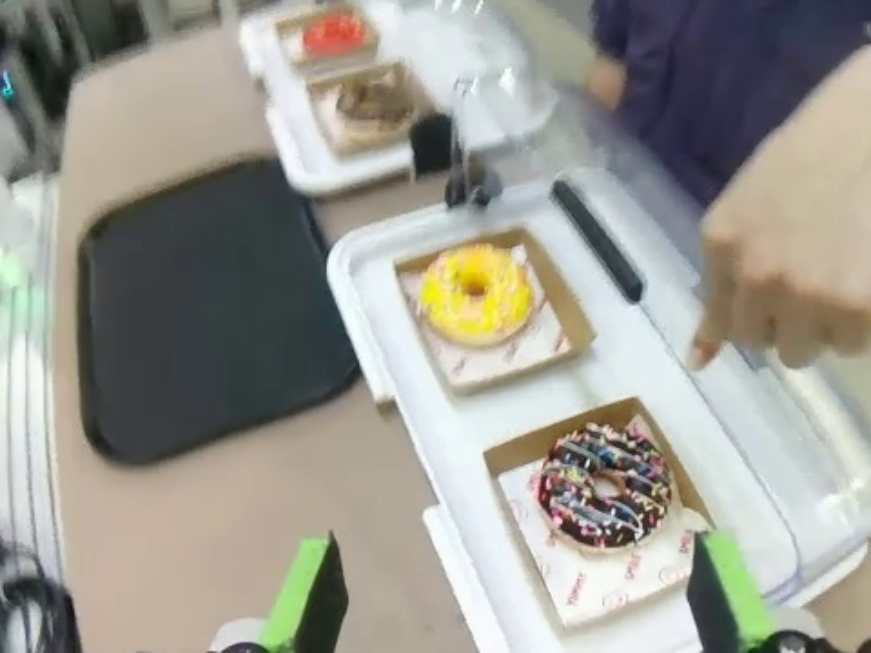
1. The donut at x=617, y=519 — how wide is it in reality (cm)?
Approximately 9.3 centimetres
